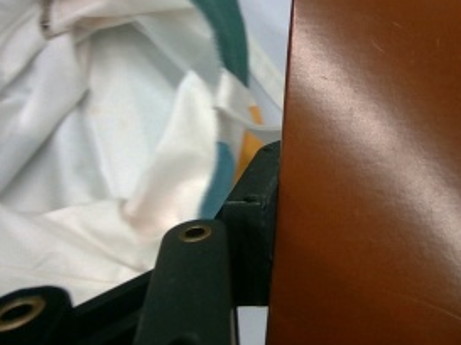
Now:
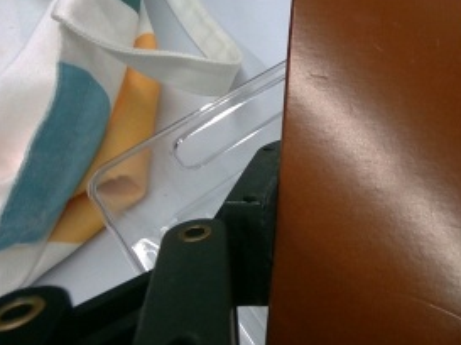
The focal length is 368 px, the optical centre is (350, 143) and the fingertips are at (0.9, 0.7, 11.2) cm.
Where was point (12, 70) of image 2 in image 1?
[163, 144]
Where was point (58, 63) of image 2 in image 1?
[216, 143]
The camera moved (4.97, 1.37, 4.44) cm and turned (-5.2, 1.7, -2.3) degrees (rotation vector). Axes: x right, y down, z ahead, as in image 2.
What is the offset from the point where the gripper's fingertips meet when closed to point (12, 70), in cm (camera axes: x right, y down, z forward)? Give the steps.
Same point in image 1: (163, 144)
Lens distortion: small
With the camera's turn undone = (163, 144) rotated by (5.2, -1.7, 2.3) degrees = (149, 102)
Parallax in x = 149 - 12 = 137 px
Pixels from centre = 149 - 350 = -201 px
Depth = (focal length * move right - pixels from centre * move ahead) / parallax = (368 * 4.97 - (-201) * 4.44) / 137 = (1828.96 - (-892.44)) / 137 = 2721.4 / 137 = 19.9 cm
Right of the camera = (x - centre x) * depth / focal length = (12 - 350) * 19.9 / 368 = -18.3 cm
Down from the camera = (y - centre y) * depth / focal length = (70 - 143) * 19.9 / 368 = -3.9 cm
From the fingertips = (right, down, depth) - fingertips = (-18.3, -3.9, 19.9) - (0.9, 0.7, 11.2) = (-19.2, -4.6, 8.7) cm
If I closed now, would that point be between the fingertips? no
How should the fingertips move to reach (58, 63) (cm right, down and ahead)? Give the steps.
Same point in image 1: (216, 143)
Lens distortion: small
With the camera's turn undone = (216, 143) rotated by (5.2, -1.7, 2.3) degrees = (204, 104)
Parallax in x = 204 - 58 = 146 px
Pixels from centre = 204 - 350 = -146 px
Depth = (focal length * move right - pixels from centre * move ahead) / parallax = (368 * 4.97 - (-146) * 4.44) / 146 = (1828.96 - (-648.24)) / 146 = 2477.2 / 146 = 17.0 cm
Right of the camera = (x - centre x) * depth / focal length = (58 - 350) * 17.0 / 368 = -13.5 cm
Down from the camera = (y - centre y) * depth / focal length = (63 - 143) * 17.0 / 368 = -3.7 cm
From the fingertips = (right, down, depth) - fingertips = (-13.5, -3.7, 17.0) - (0.9, 0.7, 11.2) = (-14.4, -4.4, 5.8) cm
If I closed now, would that point be between the fingertips? no
